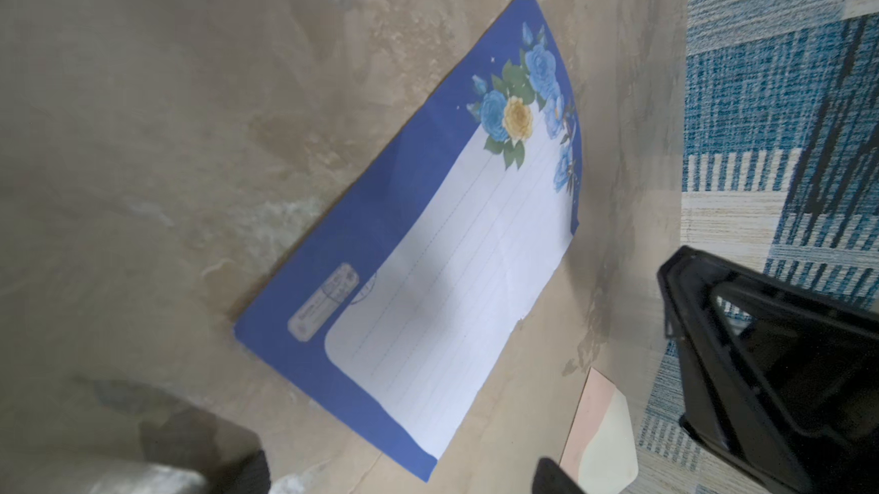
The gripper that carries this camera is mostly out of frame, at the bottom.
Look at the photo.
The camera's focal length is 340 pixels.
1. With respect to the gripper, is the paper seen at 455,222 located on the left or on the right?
right
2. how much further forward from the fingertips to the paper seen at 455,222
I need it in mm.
68 mm
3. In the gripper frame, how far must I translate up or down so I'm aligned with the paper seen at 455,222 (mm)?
up by 48 mm
